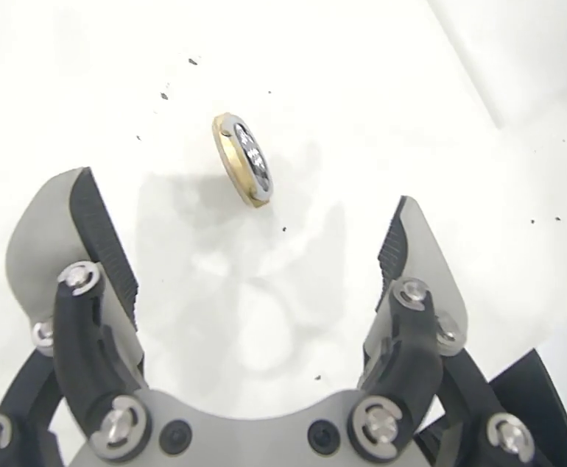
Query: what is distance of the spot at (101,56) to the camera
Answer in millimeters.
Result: approximately 164 mm
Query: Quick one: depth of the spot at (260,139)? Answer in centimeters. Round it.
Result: approximately 19 cm
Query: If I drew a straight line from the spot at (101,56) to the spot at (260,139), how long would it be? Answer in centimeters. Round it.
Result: approximately 9 cm
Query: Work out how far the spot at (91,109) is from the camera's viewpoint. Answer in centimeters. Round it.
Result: approximately 17 cm
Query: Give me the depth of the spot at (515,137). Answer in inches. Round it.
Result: approximately 9 in
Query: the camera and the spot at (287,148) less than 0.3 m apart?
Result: yep
